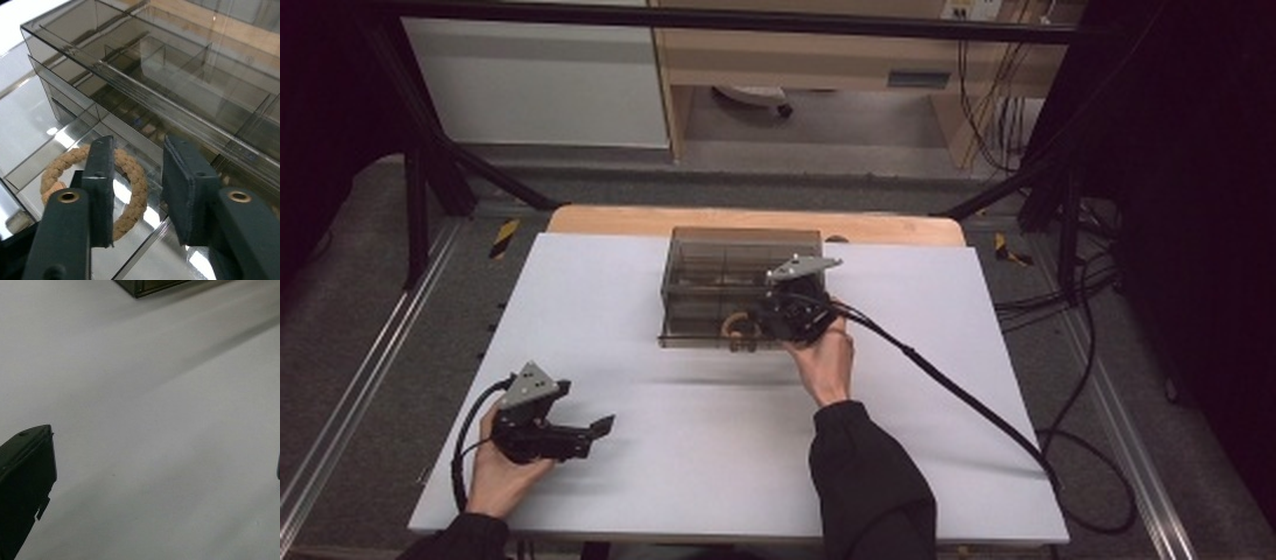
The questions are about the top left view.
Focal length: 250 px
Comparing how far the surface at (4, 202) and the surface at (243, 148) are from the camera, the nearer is the surface at (243, 148).
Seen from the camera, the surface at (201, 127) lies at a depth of 113 millimetres.
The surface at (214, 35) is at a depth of 226 millimetres.
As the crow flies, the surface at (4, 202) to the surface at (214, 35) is 230 millimetres.
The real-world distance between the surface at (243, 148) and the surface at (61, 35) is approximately 149 millimetres.
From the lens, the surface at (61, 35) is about 182 millimetres away.
